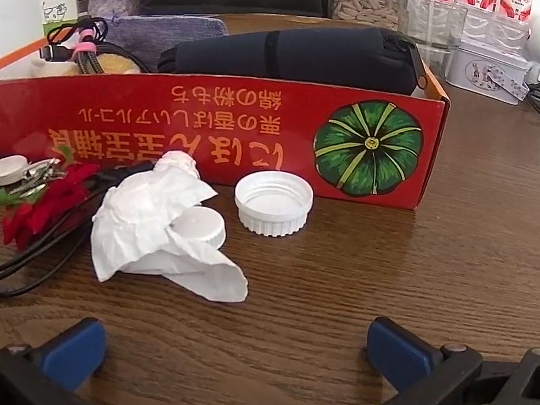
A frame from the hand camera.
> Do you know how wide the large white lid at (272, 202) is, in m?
0.040m or so.
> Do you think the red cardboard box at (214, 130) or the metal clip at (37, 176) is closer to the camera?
The metal clip is closer to the camera.
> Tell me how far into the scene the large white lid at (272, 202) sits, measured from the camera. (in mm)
The camera is 209mm from the large white lid at (272, 202).
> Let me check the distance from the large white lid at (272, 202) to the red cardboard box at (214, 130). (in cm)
5.3cm or so.
